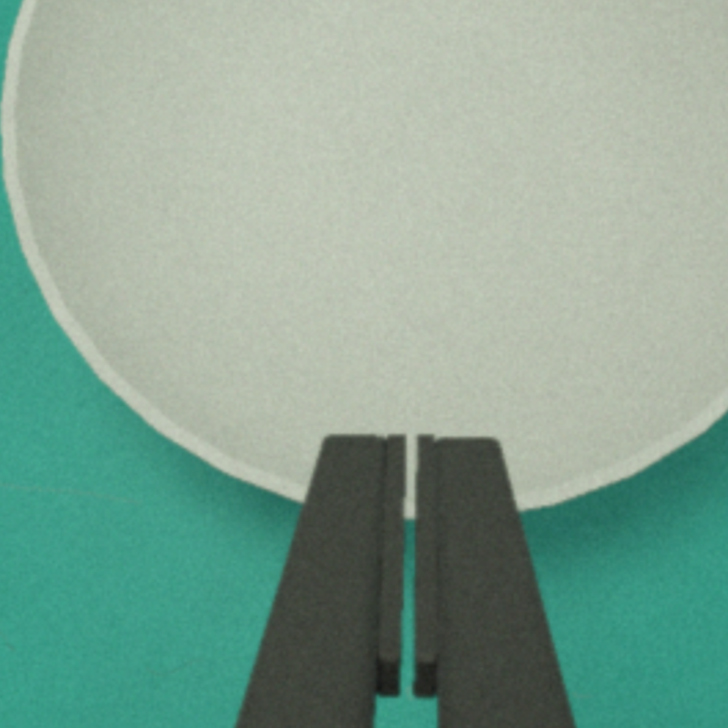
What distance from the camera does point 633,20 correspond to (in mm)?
271

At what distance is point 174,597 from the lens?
26.7 cm

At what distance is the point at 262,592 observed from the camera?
0.873 feet

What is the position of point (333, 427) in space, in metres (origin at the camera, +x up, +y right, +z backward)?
(-0.015, -0.007, -0.247)

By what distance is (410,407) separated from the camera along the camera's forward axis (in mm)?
255

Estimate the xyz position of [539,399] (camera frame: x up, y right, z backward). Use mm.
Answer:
(-8, 43, -250)

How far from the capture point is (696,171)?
0.854 ft

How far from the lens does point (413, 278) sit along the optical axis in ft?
0.898

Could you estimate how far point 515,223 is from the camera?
0.275 m

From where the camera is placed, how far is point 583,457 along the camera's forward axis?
8.82 inches
